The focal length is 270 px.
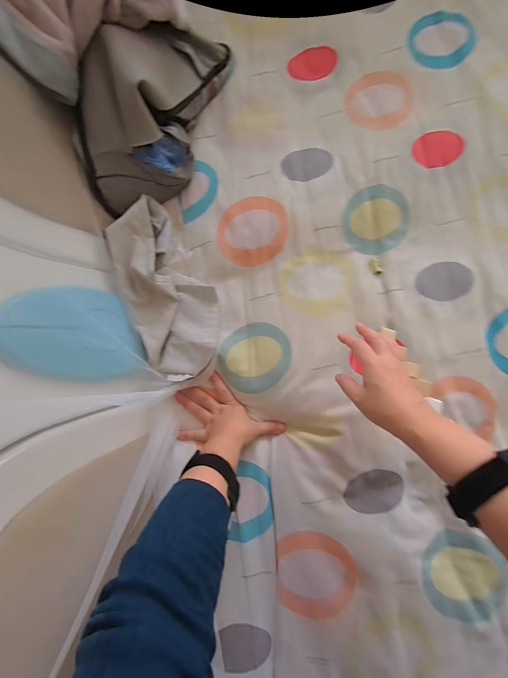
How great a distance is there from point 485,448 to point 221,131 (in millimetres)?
607

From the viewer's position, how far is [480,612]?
38.6cm

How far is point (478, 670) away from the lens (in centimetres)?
38.7

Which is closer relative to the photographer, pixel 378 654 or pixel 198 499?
pixel 198 499

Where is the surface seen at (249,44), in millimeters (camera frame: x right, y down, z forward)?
(-8, -552, 515)

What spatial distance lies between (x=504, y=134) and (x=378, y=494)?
643 mm

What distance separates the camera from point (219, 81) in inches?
19.99

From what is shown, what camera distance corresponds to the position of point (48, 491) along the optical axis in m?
0.313

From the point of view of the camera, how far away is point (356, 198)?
48.0cm

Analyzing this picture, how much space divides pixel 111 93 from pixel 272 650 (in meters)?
0.850

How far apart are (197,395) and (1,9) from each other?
554 millimetres

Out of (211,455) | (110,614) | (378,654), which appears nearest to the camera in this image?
(110,614)

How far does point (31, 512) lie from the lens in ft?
0.967

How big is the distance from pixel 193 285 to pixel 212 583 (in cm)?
38.4

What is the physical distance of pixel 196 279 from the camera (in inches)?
18.84

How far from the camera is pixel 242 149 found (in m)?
0.496

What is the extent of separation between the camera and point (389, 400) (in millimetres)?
289

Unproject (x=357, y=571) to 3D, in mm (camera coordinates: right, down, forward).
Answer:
(147, 329, 388)

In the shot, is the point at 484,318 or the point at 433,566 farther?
the point at 484,318

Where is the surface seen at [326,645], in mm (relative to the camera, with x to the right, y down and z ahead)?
(102, 431, 386)

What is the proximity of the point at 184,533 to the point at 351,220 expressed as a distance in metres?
0.506

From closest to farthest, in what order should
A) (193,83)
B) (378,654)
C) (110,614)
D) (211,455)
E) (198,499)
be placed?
(110,614), (198,499), (211,455), (378,654), (193,83)

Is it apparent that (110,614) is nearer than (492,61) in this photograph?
Yes
